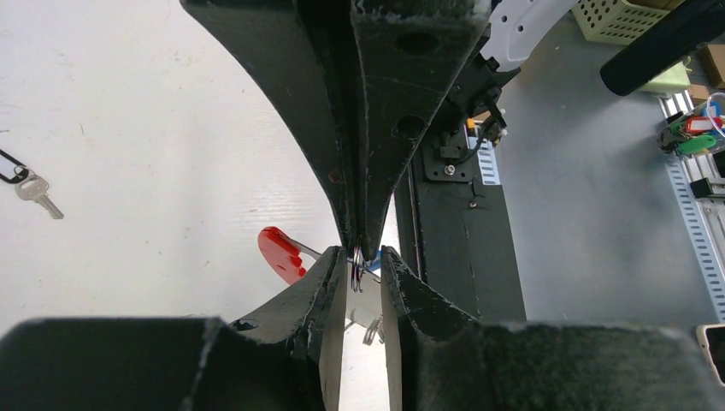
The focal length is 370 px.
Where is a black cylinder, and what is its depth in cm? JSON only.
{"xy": [693, 23], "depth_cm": 52.7}
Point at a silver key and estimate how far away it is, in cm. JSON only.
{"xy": [31, 188], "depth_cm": 36.1}
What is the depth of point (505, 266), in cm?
47.7
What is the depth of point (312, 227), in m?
0.424
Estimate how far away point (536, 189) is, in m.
0.533
